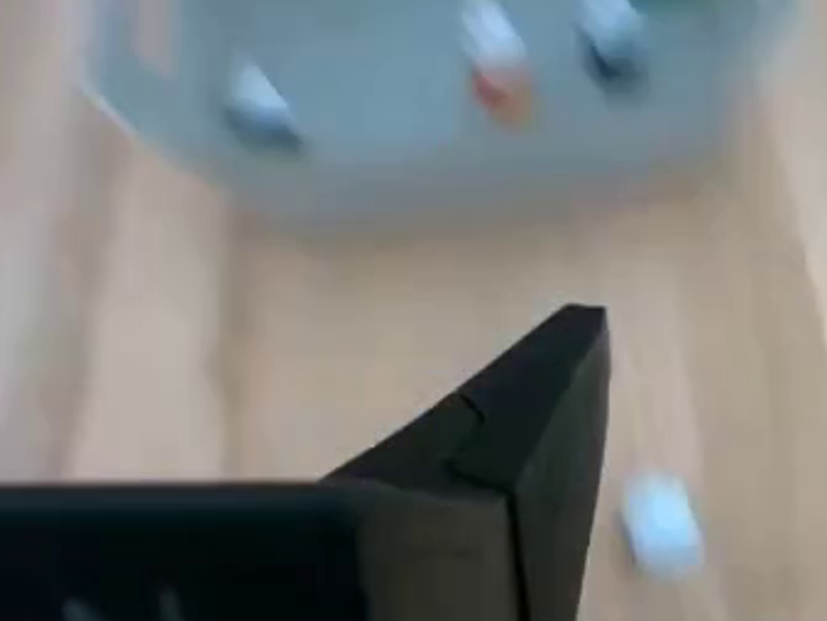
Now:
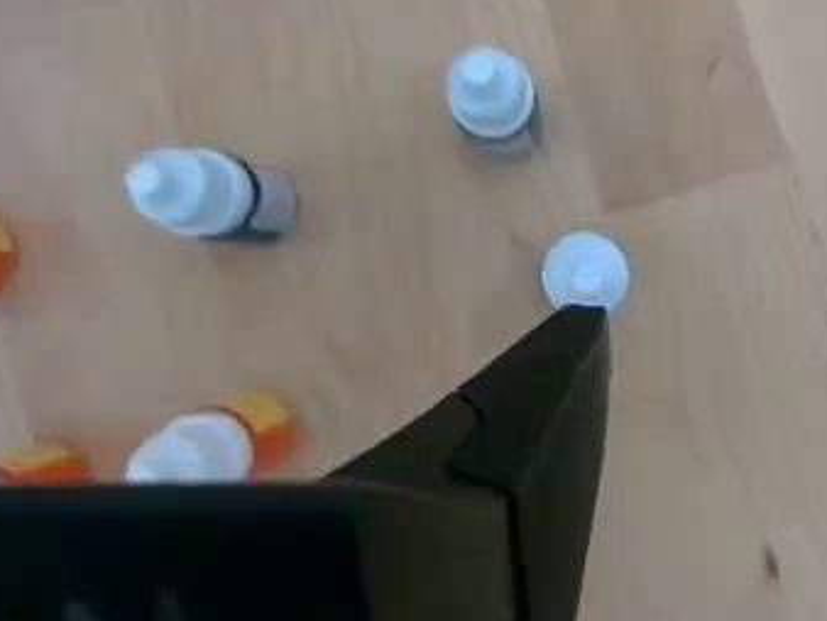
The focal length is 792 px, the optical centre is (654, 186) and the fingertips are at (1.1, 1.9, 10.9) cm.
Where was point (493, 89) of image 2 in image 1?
[658, 518]
